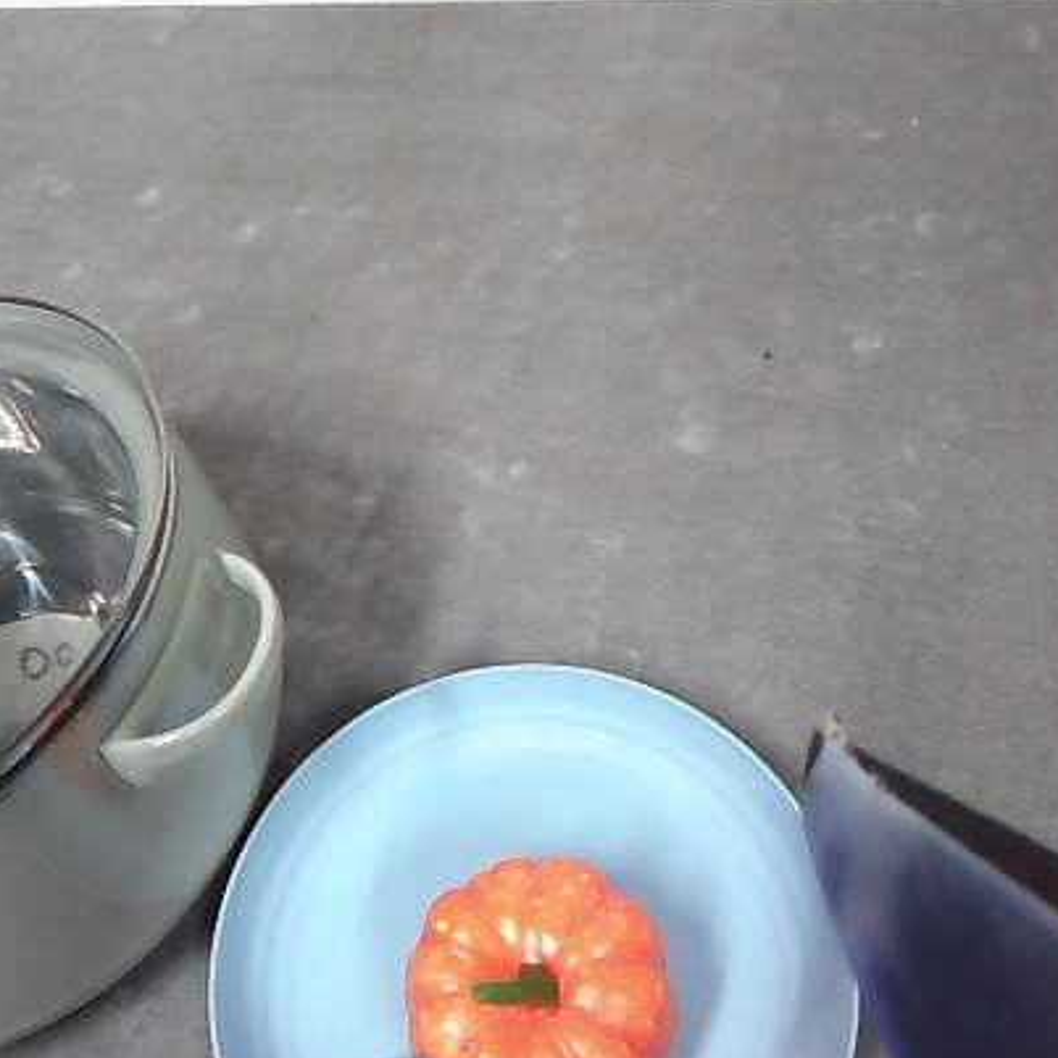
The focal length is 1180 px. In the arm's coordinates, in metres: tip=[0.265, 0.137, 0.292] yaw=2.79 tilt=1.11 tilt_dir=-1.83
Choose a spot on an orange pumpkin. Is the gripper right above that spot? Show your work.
Orange pumpkin: pixel (540, 996)
Where the gripper would land: below the picture
Error right in the picture ~ 0.004 m
Error up in the picture ~ 0.054 m
Picture right, in the arm's axes = (cos(yaw), sin(yaw)) = (cos(2.79), sin(2.79)) = (-0.939, 0.344)
Picture up, in the arm's axes = (-sin(yaw), cos(yaw)) = (-0.344, -0.939)
Move = error right * picture right + error up * picture up = 0.004 * (-0.939, 0.344) + 0.054 * (-0.344, -0.939) = (-0.022, -0.049) m
New position = tip + move = (0.265, 0.137) + (-0.022, -0.049) = (0.243, 0.088) m
Length of the move = sqrt((-0.022)**2 + (-0.049)**2) = 0.054 m
Lined up (within 0.02 m)? 0.054 >= 0.02, so no
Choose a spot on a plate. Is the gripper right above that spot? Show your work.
Plate: pixel (482, 767)
Where the gripper would land: below the picture
Error right in the picture ~ -0.013 m
Error up in the picture ~ 0.154 m
Picture right, in the arm's axes = (cos(yaw), sin(yaw)) = (cos(2.79), sin(2.79)) = (-0.939, 0.344)
Picture up, in the arm's axes = (-sin(yaw), cos(yaw)) = (-0.344, -0.939)
Move = error right * picture right + error up * picture up = -0.013 * (-0.939, 0.344) + 0.154 * (-0.344, -0.939) = (-0.041, -0.149) m
New position = tip + move = (0.265, 0.137) + (-0.041, -0.149) = (0.224, -0.012) m
Length of the move = sqrt((-0.041)**2 + (-0.149)**2) = 0.155 m
Lined up (within 0.02 m)? 0.155 >= 0.02, so no
